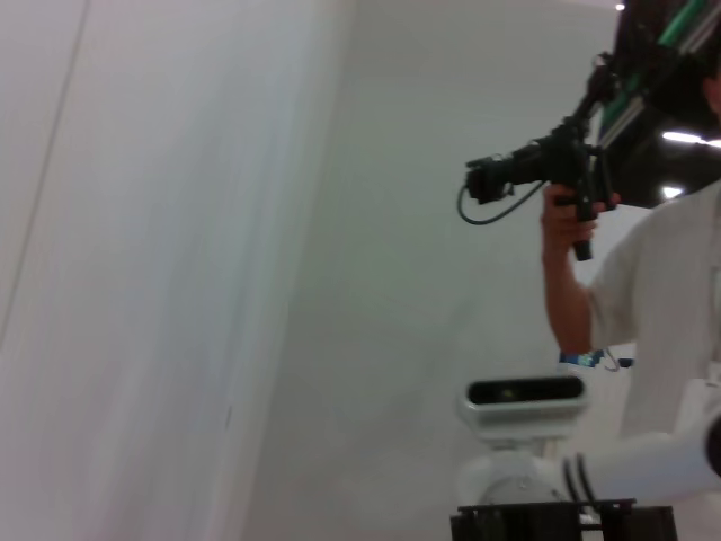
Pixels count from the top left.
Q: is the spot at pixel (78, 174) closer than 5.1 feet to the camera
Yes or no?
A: Yes.
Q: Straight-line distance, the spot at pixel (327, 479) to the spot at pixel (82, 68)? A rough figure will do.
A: 4 feet.
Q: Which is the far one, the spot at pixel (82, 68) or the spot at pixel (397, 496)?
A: The spot at pixel (397, 496).
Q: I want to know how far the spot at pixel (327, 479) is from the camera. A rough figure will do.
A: 6 feet.
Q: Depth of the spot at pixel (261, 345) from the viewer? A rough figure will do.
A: 5 feet.
